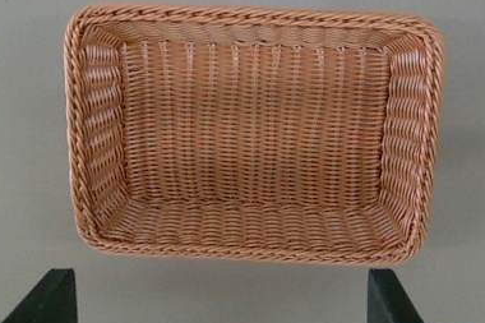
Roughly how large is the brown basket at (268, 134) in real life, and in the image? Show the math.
Actual size: about 34.1 cm
Edges: (69, 125), (435, 142)
Size in the image = sqrt((435 - 69)^2 + (142 - 125)^2) = 366 px
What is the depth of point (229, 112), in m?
0.516
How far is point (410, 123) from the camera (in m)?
0.479
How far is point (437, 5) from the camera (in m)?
0.497
